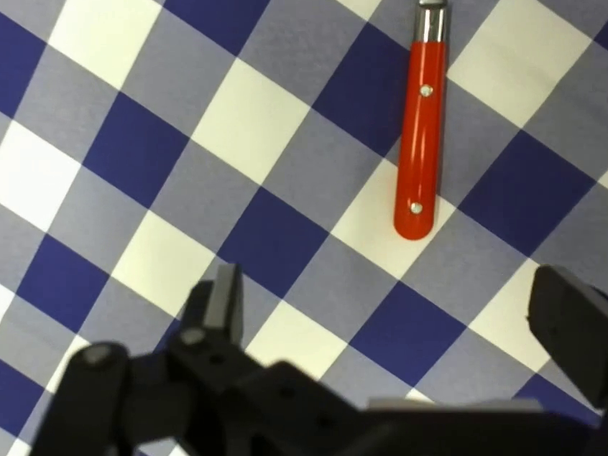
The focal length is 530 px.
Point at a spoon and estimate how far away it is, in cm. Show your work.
Position in the image: (427, 101)
Opposite edges: (405, 100), (444, 103)
Apparent size = √((444 − 405)² + (103 − 100)²) = 39 px
Physical size ≈ 1.6 cm
Distance = focal length × physical size / apparent size = 530 × 1.6 / 39 = 21.7 cm
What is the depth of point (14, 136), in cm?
27.3
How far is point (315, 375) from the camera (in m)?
0.281
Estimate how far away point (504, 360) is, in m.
0.261
